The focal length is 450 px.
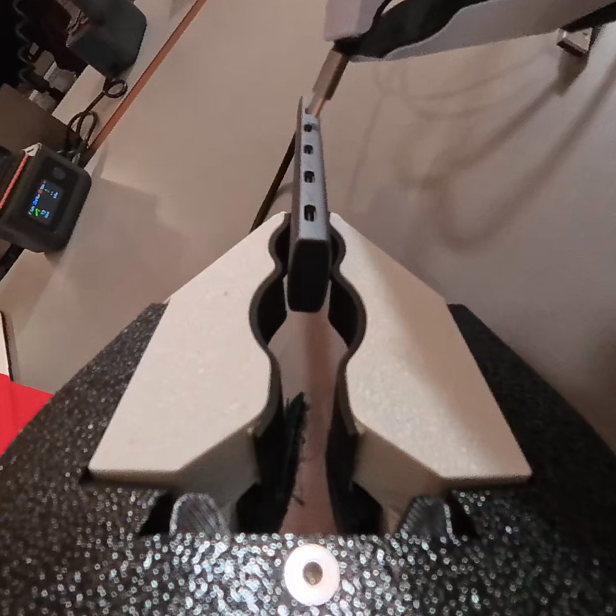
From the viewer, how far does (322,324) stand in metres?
0.20

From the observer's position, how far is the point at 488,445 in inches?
2.76

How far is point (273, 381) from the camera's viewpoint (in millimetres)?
80

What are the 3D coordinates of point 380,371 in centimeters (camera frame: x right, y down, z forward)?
(1.3, 1.1, 8.2)

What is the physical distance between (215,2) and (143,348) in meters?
0.40

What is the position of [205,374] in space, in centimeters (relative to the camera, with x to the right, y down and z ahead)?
(-1.8, 1.1, 8.1)

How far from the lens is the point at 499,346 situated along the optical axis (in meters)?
0.09

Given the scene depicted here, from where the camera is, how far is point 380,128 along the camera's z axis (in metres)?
0.22

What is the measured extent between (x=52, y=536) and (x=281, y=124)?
0.25m

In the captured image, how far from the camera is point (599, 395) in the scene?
136 millimetres

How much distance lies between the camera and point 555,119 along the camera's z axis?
0.17 metres

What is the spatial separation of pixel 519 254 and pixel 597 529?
4.64 inches

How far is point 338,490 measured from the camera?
0.560 feet

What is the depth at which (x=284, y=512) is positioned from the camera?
0.18 meters

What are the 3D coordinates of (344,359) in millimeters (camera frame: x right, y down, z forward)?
(7, 9, 89)
